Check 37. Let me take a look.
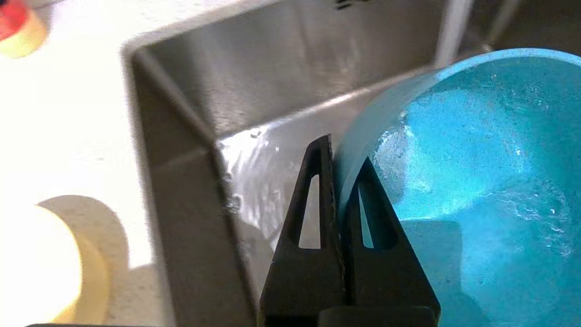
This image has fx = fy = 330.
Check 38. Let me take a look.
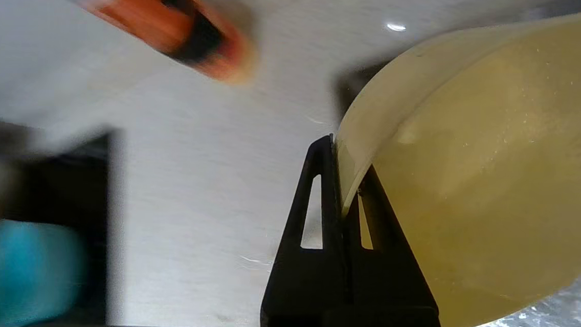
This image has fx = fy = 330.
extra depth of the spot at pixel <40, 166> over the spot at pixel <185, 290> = 5.8 inches
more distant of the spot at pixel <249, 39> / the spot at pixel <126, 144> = the spot at pixel <126, 144>
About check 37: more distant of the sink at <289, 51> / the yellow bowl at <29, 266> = the sink
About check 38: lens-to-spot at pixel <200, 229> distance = 13.4 inches
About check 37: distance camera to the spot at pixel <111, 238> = 9.9 inches
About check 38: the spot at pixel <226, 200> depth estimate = 13.0 inches
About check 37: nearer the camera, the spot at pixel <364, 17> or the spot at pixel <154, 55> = the spot at pixel <154, 55>
